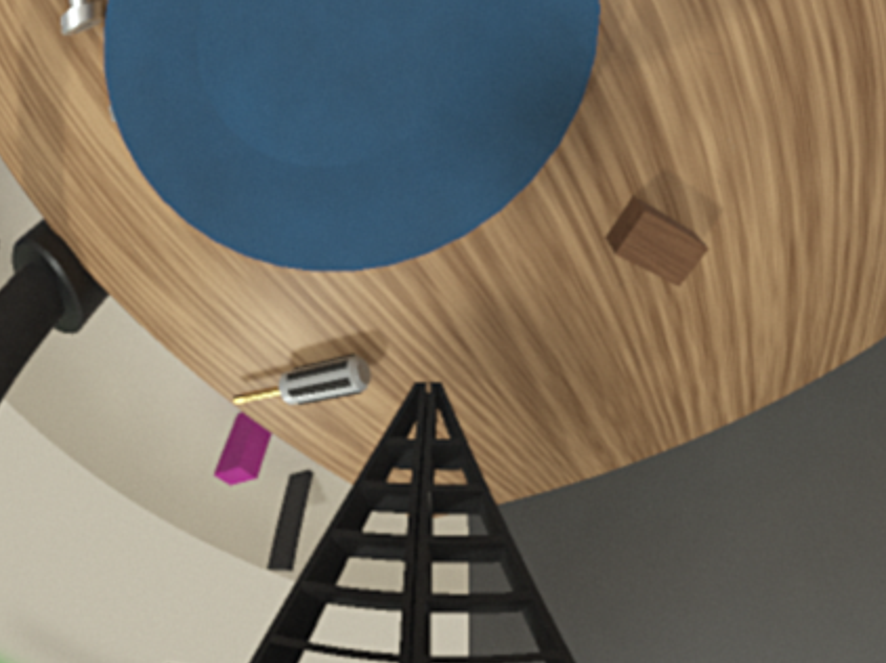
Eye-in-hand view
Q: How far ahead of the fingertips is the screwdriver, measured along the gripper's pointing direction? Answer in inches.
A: 3 inches
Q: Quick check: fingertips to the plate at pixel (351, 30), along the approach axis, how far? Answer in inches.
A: 3 inches
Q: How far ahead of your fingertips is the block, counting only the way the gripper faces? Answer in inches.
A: 3 inches
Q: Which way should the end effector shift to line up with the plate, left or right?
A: Left
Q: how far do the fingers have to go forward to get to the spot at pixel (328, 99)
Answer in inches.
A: 3 inches
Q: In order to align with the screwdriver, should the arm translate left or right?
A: Left
